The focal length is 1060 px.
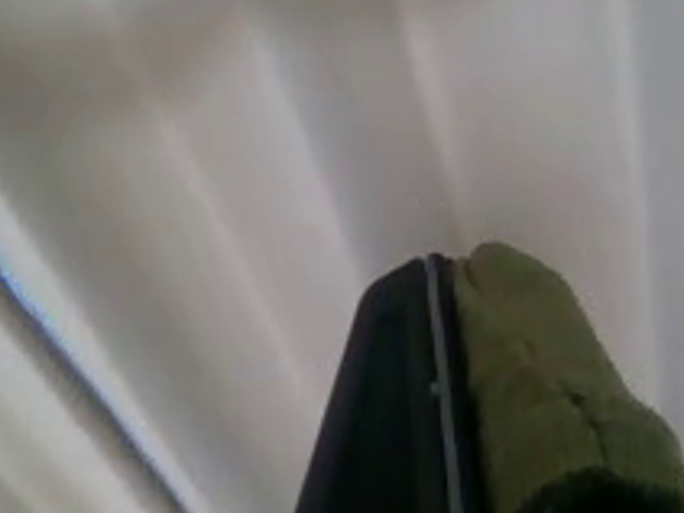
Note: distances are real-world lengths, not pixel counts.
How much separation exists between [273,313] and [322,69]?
0.657 ft

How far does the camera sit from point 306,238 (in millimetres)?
656

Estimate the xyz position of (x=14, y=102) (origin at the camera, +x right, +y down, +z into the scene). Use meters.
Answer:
(-0.165, -0.077, 0.546)

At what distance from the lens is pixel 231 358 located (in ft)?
2.401

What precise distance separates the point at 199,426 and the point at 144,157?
227 mm

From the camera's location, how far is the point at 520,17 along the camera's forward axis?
23.60 inches

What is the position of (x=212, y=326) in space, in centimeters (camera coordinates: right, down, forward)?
(-8.7, 4.8, 70.5)

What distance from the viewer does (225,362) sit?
0.732 metres

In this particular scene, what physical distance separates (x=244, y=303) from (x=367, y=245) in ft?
0.323

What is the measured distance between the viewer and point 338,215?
63.6 centimetres

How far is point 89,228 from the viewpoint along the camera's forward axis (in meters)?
0.608

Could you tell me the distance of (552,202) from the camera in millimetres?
699

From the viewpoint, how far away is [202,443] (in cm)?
75.6

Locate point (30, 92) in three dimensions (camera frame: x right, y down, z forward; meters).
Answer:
(-0.158, -0.082, 0.550)

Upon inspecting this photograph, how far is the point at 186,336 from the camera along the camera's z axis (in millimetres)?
698

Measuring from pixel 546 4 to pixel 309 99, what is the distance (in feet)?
0.464

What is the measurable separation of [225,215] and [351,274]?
0.294ft

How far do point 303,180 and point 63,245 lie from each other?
14.0 cm
